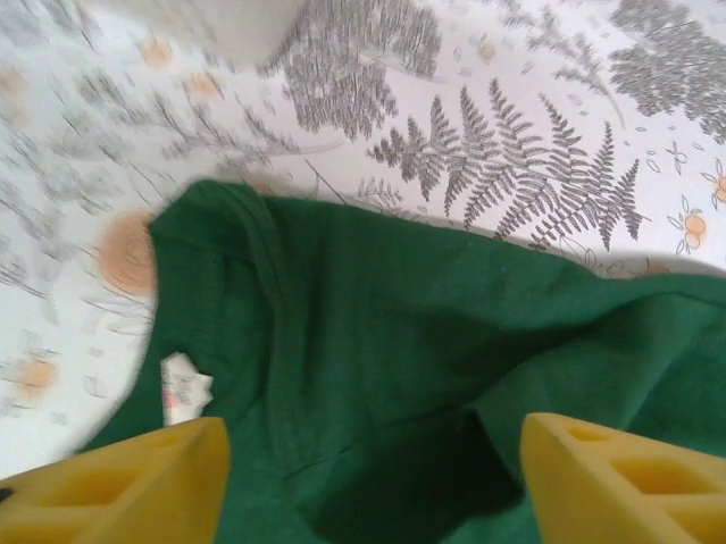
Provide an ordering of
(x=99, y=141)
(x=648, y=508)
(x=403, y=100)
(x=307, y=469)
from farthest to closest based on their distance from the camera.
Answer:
(x=403, y=100)
(x=99, y=141)
(x=307, y=469)
(x=648, y=508)

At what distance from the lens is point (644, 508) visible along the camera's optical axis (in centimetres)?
5.7

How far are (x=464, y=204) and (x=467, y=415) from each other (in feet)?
0.35

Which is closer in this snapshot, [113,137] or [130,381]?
[130,381]

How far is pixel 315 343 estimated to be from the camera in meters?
0.19

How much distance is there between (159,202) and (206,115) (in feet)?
0.17

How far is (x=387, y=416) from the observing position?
192 mm

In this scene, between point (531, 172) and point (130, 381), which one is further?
point (531, 172)

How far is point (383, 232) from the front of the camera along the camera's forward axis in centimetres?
21.1

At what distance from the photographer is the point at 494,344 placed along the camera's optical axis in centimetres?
20.4

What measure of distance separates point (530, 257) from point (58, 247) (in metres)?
0.22

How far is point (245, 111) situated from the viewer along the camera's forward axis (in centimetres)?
22.5

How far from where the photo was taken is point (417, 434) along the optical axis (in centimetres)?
19.1

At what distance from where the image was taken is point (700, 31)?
28.3 cm

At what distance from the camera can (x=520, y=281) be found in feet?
0.69

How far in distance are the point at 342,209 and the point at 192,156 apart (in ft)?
0.26

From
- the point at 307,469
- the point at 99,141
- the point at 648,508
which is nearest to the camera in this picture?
the point at 648,508

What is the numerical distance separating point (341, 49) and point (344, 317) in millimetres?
149

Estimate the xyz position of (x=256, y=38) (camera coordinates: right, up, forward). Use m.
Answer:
(-0.056, 0.123, 0.231)

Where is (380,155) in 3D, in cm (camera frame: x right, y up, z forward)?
(0.9, 6.1, 23.1)

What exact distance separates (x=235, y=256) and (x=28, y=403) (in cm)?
10.4

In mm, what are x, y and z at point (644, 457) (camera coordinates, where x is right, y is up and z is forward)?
(45, -30, 70)

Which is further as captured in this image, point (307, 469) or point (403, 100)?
point (403, 100)
